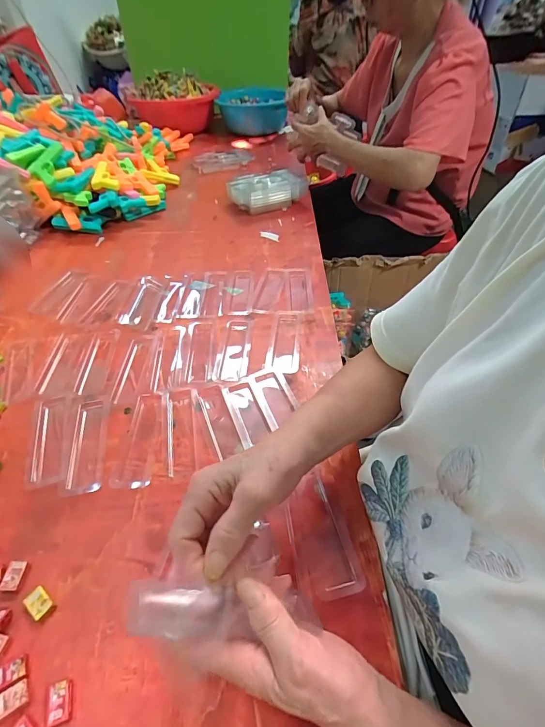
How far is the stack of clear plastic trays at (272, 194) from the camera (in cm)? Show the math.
Edges: (229, 198), (308, 183)
Actual size ~ 19.6 cm
Size in the image = sqrt((308 - 229)**2 + (198 - 183)**2) = 80 px
Focal length ~ 370 px
Depth = focal length * actual size / size in the image = 370 * 19.6 / 80 = 90.7 cm
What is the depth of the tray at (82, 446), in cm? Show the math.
Edges: (90, 398), (80, 495)
Actual size ~ 12.0 cm
Size in the image = sqrt((90 - 80)**2 + (495 - 398)**2) = 98 px
Depth = focal length * actual size / size in the image = 370 * 12.0 / 98 = 45.3 cm
